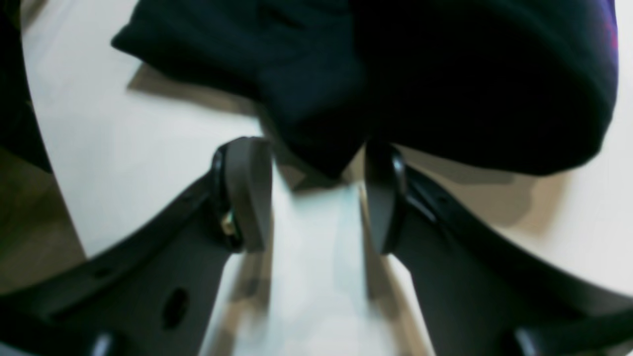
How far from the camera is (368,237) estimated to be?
118 millimetres

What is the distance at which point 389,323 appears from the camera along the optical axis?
0.346 ft

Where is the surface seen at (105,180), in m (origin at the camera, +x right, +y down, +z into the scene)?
(-0.116, 0.001, 0.147)

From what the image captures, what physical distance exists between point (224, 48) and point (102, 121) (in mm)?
91

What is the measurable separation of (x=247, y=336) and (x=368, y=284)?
5.4 centimetres

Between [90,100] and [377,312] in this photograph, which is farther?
[90,100]

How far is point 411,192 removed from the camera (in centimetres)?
7.9

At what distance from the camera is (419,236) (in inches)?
3.01

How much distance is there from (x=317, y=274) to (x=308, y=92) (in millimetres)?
77

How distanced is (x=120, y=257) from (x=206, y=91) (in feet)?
0.40

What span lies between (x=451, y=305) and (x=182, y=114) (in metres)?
0.16

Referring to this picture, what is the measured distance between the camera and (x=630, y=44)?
130mm

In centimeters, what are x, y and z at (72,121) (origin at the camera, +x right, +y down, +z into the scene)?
(-15.3, -3.6, 16.8)

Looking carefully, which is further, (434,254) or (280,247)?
(280,247)

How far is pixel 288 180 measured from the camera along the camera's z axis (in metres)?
0.13

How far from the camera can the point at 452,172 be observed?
0.398 ft

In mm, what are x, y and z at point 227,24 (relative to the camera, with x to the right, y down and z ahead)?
(-49, -84, 147)

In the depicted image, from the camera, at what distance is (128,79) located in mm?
171

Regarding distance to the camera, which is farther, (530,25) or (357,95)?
(357,95)

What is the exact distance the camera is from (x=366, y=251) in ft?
0.38

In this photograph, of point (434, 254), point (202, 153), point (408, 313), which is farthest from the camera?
point (202, 153)

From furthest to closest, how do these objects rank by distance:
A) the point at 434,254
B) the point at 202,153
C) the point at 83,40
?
the point at 83,40 > the point at 202,153 > the point at 434,254

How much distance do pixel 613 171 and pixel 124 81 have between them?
0.855 feet
